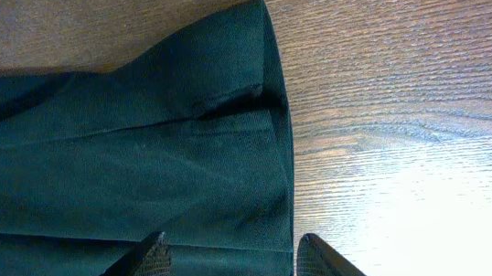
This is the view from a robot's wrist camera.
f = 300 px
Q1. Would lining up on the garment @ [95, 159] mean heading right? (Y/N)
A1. N

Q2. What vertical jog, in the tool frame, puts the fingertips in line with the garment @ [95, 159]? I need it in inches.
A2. 1.1 down

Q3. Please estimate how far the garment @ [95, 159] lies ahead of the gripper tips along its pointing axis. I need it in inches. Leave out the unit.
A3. 4.4

